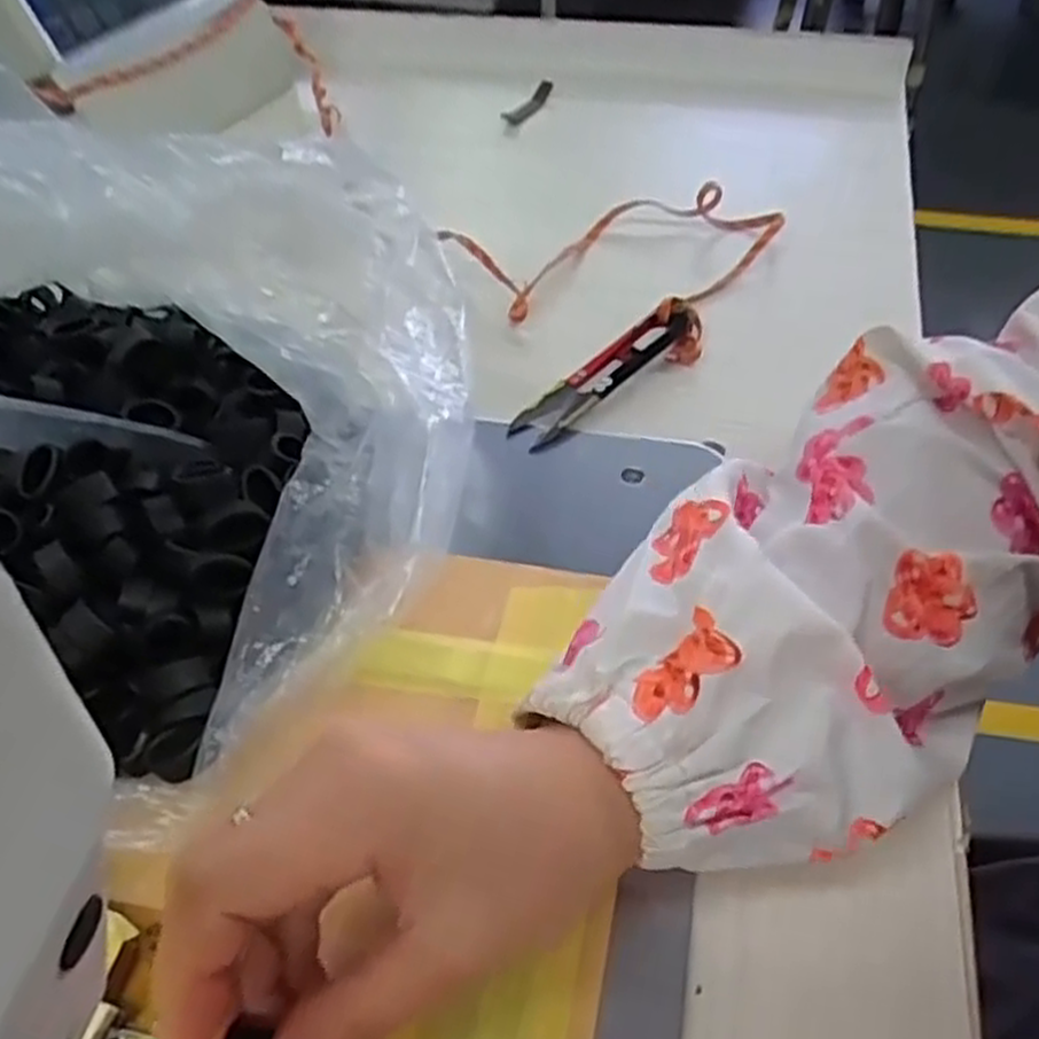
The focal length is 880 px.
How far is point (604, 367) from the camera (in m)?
0.38
